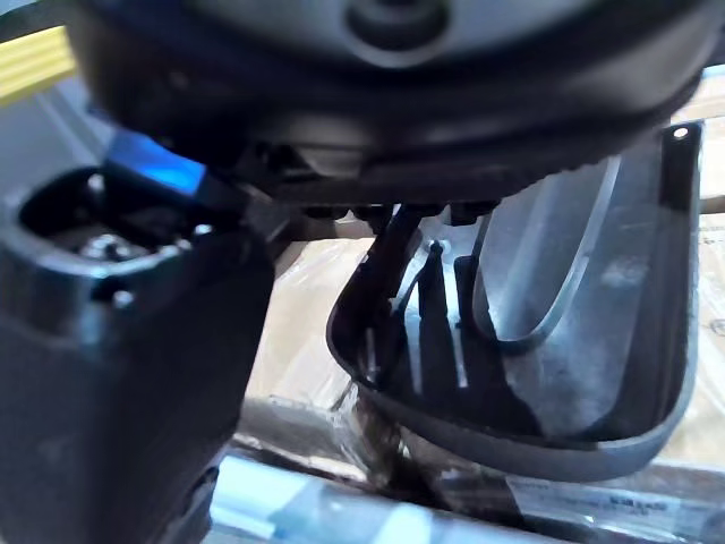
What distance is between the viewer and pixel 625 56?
44mm

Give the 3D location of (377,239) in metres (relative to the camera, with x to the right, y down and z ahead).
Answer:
(0.004, -0.020, 0.164)

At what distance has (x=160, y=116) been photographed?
0.161ft

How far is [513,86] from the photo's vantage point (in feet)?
0.153

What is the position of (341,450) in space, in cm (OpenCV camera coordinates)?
(-1.4, 8.5, 17.3)

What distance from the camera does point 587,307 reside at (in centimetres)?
15.5

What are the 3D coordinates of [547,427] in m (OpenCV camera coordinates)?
(0.070, 0.057, 0.134)

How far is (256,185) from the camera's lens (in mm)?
62

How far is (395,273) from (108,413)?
141 millimetres

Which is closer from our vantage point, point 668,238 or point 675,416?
point 675,416

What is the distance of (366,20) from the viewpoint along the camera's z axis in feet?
0.135

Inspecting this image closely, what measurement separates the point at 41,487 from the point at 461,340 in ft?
0.476

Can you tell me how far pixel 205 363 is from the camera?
5.4 centimetres

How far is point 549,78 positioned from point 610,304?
0.460 feet

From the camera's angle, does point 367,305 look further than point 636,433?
Yes

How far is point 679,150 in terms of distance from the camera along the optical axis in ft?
0.570

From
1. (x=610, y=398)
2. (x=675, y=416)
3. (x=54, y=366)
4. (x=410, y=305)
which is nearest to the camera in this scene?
(x=54, y=366)

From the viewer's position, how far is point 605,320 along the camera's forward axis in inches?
5.93

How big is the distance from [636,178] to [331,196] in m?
0.190

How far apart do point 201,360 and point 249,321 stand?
0.011 m

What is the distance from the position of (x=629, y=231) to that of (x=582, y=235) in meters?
0.019

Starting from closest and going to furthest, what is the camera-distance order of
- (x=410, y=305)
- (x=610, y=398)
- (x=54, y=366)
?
1. (x=54, y=366)
2. (x=610, y=398)
3. (x=410, y=305)

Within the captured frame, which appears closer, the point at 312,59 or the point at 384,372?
the point at 312,59
